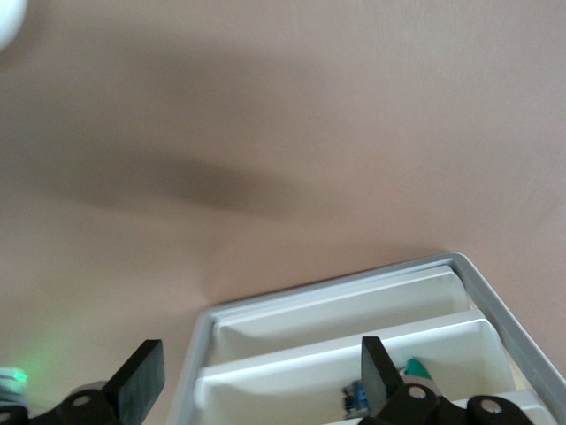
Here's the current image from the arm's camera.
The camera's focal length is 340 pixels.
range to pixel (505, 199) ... 31.8 centimeters.
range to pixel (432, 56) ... 25.7 centimeters.
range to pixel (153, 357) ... 14.0 centimeters.
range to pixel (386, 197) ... 31.8 centimeters.
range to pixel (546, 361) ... 23.0 centimeters.
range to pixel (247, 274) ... 36.7 centimeters.
